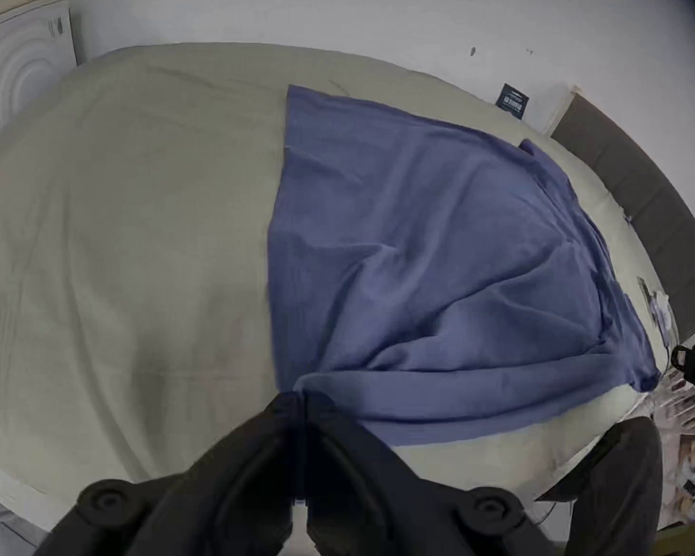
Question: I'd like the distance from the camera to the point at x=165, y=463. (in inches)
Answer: around 3.6 in

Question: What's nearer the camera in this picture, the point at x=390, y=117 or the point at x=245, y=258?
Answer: the point at x=245, y=258

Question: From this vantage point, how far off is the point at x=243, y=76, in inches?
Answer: around 14.3 in

